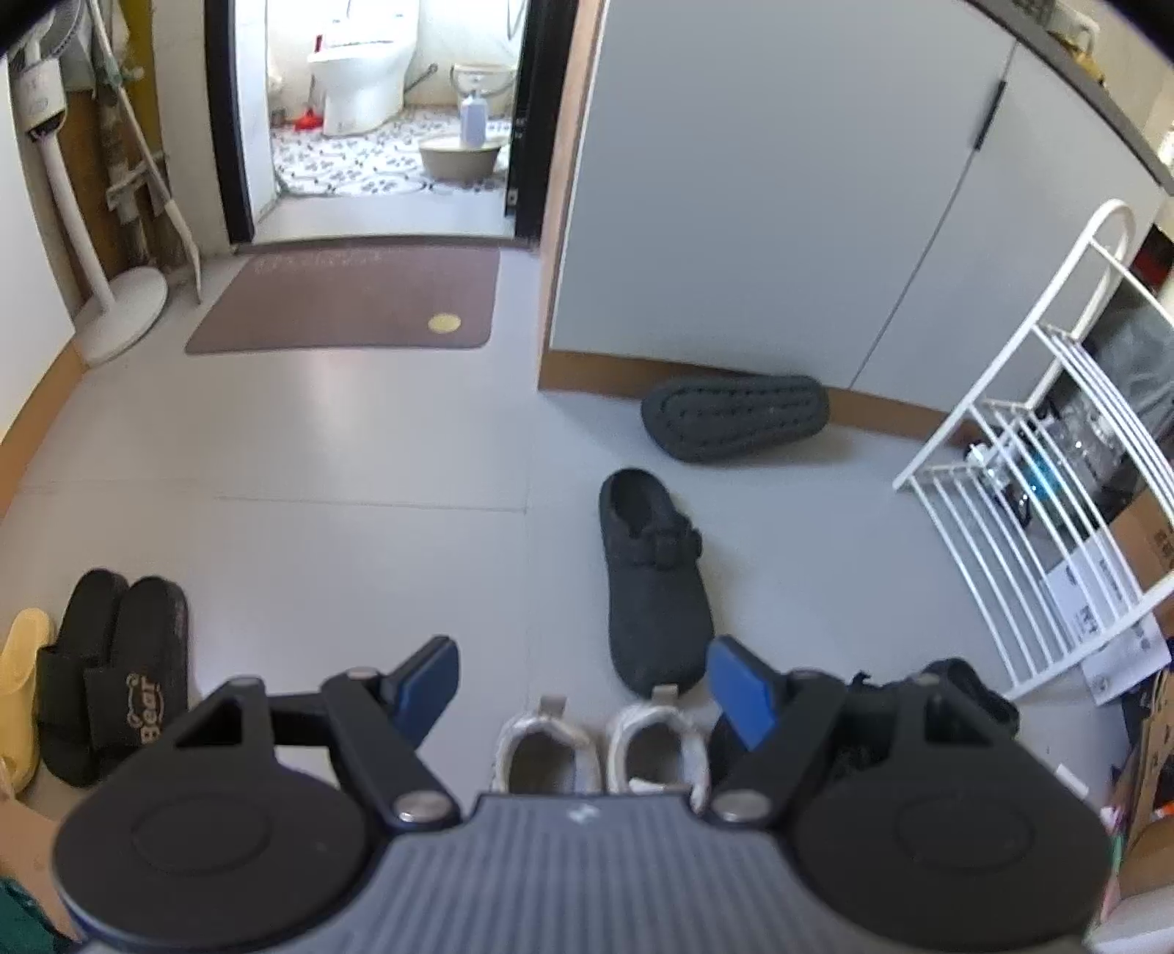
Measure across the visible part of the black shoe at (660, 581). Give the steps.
Physical span ≈ 9.9 cm
Opposite edges: (609, 585), (701, 578)
Span in pixels = √((701 − 609)² + (585 − 578)²) = 92 px
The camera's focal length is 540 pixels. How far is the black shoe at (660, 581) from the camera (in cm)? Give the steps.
Distance from the camera = focal length × physical span / span in pixels = 540 × 9.9 / 92 = 58.1 cm
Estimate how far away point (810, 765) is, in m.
0.069
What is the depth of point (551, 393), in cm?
80.5
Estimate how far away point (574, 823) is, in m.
0.058
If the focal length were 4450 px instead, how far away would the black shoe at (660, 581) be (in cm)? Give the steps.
Distance from the camera = focal length × physical span / span in pixels = 4450 × 9.9 / 92 = 478.9 cm
